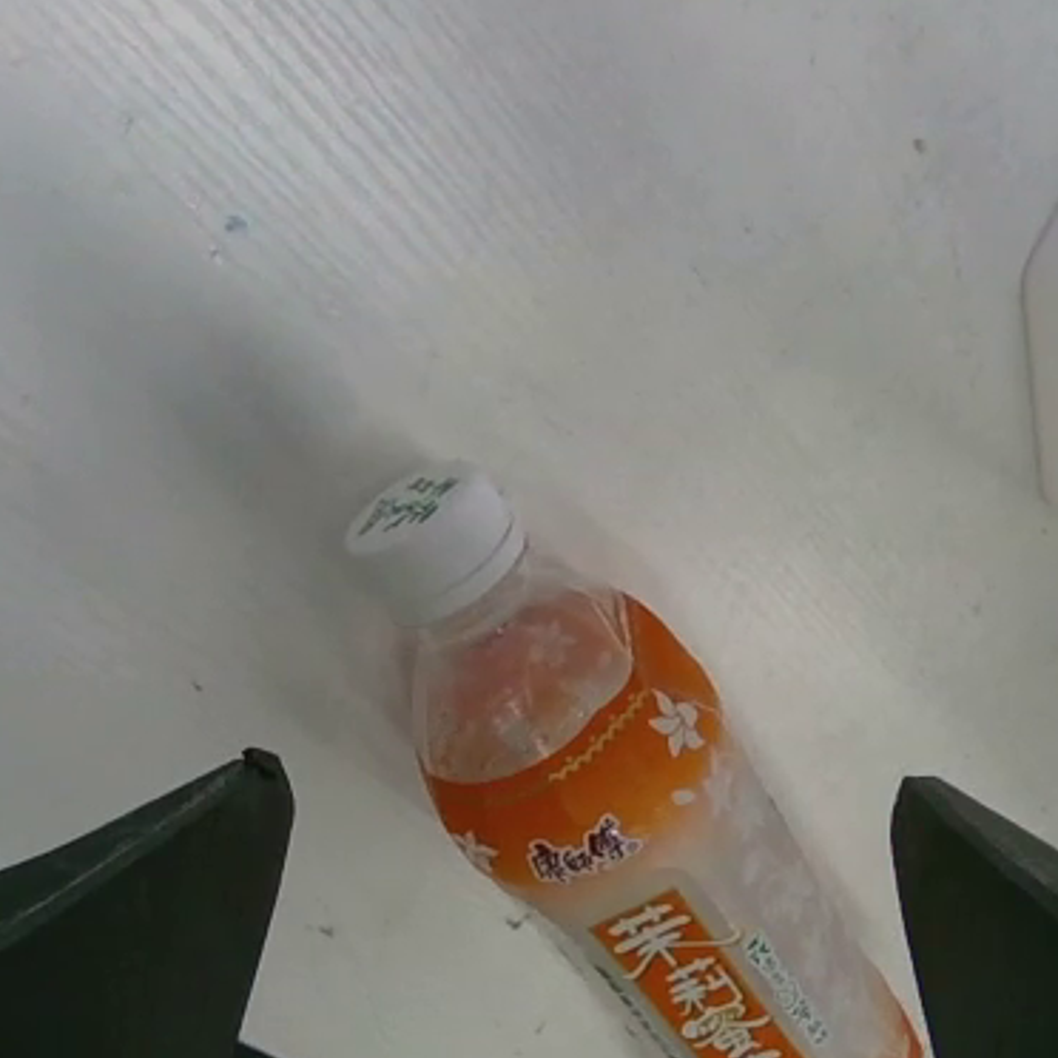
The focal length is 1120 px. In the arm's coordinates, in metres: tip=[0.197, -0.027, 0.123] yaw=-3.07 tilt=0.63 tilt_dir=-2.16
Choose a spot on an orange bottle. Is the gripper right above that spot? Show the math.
Orange bottle: at (587, 772)
Going straight down, the gripper lands at: (445, 620)
Gap right in the image: about 0.020 m
Gap up in the image: about -0.027 m
Image right, in the arm's axes = (cos(yaw), sin(yaw)) = (cos(-3.07), sin(-3.07)) = (-0.997, -0.072)
Image up, in the arm's axes = (-sin(yaw), cos(yaw)) = (0.072, -0.997)
Move = gap right * image right + gap up * image up = 0.020 * (-0.997, -0.072) + (-0.027) * (0.072, -0.997) = (-0.022, 0.025) m
Target = tip + move = (0.197, -0.027) + (-0.022, 0.025) = (0.175, -0.002) m
Distance to move = sqrt((-0.022)^2 + 0.025^2) = 0.033 m
Lined up (within 0.02 m)? 0.033 >= 0.02, so no
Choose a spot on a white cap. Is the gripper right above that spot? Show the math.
White cap: at (436, 538)
Going straight down, the gripper lands at: (445, 620)
Gap right in the image: about -0.001 m
Gap up in the image: about 0.015 m
Image right, in the arm's axes = (cos(yaw), sin(yaw)) = (cos(-3.07), sin(-3.07)) = (-0.997, -0.072)
Image up, in the arm's axes = (-sin(yaw), cos(yaw)) = (0.072, -0.997)
Move = gap right * image right + gap up * image up = -0.001 * (-0.997, -0.072) + 0.015 * (0.072, -0.997) = (0.002, -0.015) m
Target = tip + move = (0.197, -0.027) + (0.002, -0.015) = (0.199, -0.042) m
Distance to move = sqrt(0.002^2 + (-0.015)^2) = 0.015 m
Lined up (within 0.02 m)? 0.015 < 0.02, so yes
